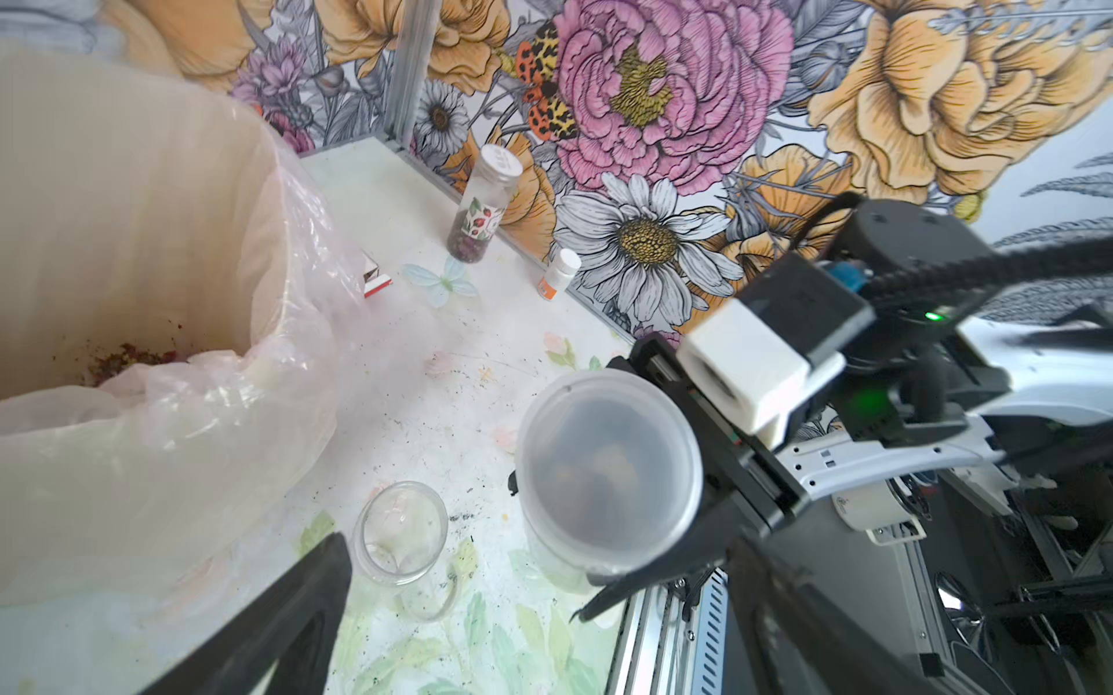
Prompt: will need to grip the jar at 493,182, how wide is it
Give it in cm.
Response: 6.4cm

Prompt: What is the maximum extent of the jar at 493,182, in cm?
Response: 17.5cm

